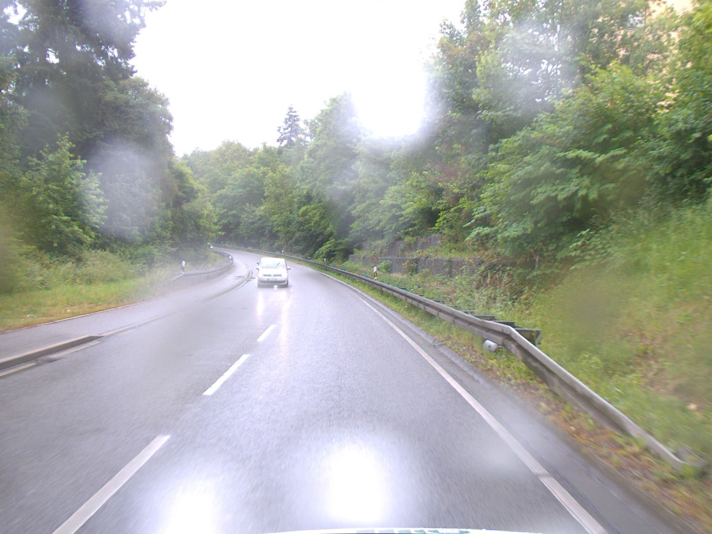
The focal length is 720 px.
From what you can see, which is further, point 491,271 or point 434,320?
point 491,271

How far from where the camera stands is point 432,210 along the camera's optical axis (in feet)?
109

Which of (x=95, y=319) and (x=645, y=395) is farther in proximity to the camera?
(x=95, y=319)

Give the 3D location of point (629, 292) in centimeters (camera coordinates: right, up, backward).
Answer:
(454, -41, -1181)

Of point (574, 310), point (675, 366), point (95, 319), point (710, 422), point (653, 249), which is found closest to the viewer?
point (710, 422)

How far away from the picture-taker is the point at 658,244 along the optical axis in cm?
1224

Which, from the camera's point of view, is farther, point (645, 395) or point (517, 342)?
point (517, 342)

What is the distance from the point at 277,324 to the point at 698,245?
1108cm

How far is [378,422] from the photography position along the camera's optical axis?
713 centimetres

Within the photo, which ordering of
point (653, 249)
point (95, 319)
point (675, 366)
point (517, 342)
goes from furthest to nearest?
point (95, 319) → point (653, 249) → point (517, 342) → point (675, 366)

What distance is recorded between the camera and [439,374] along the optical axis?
10.3 meters

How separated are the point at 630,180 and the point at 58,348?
1176 centimetres

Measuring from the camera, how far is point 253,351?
13.2m

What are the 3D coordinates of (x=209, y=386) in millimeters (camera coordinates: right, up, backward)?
(-1847, -1440, -9120)

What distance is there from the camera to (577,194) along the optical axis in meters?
15.8

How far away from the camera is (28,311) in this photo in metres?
18.7

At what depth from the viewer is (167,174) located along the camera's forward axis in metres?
65.2

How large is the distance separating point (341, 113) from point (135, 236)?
30041 mm

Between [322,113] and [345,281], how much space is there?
24.6 m

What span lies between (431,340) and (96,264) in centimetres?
2602

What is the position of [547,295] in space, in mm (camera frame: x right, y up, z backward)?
(4108, -588, -15289)

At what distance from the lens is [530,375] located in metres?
9.02

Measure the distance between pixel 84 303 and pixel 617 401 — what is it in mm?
18000
